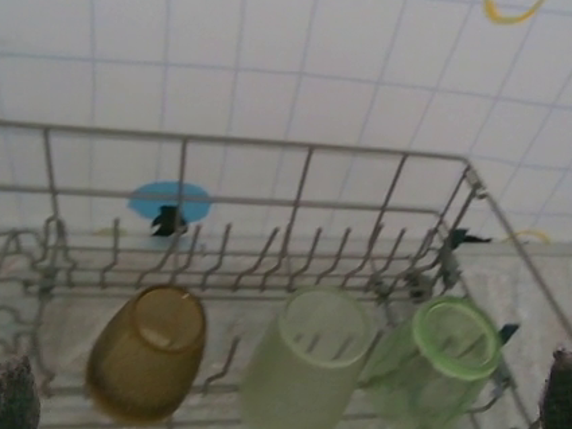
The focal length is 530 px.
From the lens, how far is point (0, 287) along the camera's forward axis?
48.3cm

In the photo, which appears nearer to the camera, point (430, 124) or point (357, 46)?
point (357, 46)

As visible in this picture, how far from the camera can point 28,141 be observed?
499 mm

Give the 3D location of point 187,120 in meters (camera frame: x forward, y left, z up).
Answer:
(0.512, 0.096, 0.092)

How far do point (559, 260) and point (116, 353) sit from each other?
1.875 ft

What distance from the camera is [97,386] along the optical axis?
33.6 centimetres

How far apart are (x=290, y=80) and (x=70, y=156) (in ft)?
0.750

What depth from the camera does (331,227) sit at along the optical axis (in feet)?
2.076

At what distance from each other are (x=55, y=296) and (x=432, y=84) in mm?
418

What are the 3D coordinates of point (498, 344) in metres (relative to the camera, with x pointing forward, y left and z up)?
(0.370, -0.149, -0.091)

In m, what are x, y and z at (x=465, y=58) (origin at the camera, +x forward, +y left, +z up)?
(0.515, -0.176, 0.154)

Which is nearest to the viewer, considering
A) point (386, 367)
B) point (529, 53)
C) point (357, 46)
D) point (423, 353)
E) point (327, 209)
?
point (423, 353)

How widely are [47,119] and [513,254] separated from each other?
55.9 centimetres

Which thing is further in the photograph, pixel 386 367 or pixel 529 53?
pixel 529 53

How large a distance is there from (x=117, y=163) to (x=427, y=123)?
32.5 cm

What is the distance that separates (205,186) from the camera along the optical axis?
56.9 centimetres

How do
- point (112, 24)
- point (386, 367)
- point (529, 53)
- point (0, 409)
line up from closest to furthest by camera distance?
point (0, 409)
point (386, 367)
point (112, 24)
point (529, 53)

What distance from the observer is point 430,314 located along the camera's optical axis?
0.377 meters

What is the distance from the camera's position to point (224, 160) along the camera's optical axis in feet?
1.810

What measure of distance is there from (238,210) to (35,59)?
255 mm

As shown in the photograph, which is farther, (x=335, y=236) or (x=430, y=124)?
(x=335, y=236)

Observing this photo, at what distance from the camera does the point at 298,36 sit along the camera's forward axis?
1.552 feet

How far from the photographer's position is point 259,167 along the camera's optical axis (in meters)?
0.564
